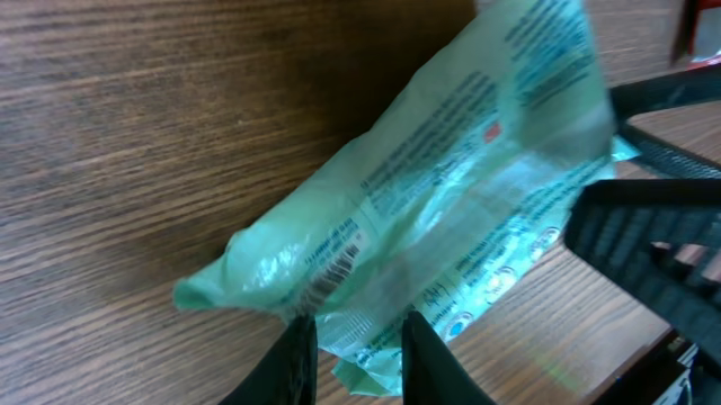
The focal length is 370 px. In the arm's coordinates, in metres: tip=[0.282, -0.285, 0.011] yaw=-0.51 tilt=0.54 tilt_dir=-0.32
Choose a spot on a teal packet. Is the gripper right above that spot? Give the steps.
Teal packet: pixel (424, 218)
Going straight down, the gripper lands at: (355, 329)
Offset right in the picture ≈ 0.021 m
Offset up in the picture ≈ 0.028 m
Picture right, in the arm's axes = (cos(yaw), sin(yaw)) = (cos(-0.51), sin(-0.51)) = (0.873, -0.488)
Picture up, in the arm's axes = (-sin(yaw), cos(yaw)) = (0.488, 0.873)
Move = offset right × picture right + offset up × picture up = 0.021 × (0.873, -0.488) + 0.028 × (0.488, 0.873) = (0.032, 0.014) m
Target = tip + move = (0.282, -0.285) + (0.032, 0.014) = (0.314, -0.271) m
Length of the move = √(0.032² + 0.014²) = 0.035 m
Lined up (within 0.02 m)? 0.035 ≥ 0.02, so no
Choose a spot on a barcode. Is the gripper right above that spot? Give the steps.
Barcode: pixel (327, 281)
Going straight down, the gripper lands at: (355, 329)
Offset right in the picture ≈ -0.006 m
Offset up in the picture ≈ 0.014 m
Picture right, in the arm's axes = (cos(yaw), sin(yaw)) = (cos(-0.51), sin(-0.51)) = (0.873, -0.488)
Picture up, in the arm's axes = (-sin(yaw), cos(yaw)) = (0.488, 0.873)
Move = offset right × picture right + offset up × picture up = -0.006 × (0.873, -0.488) + 0.014 × (0.488, 0.873) = (0.002, 0.015) m
Target = tip + move = (0.282, -0.285) + (0.002, 0.015) = (0.284, -0.270) m
Length of the move = √(0.002² + 0.015²) = 0.015 m
Lined up (within 0.02 m)? 0.015 < 0.02, so yes
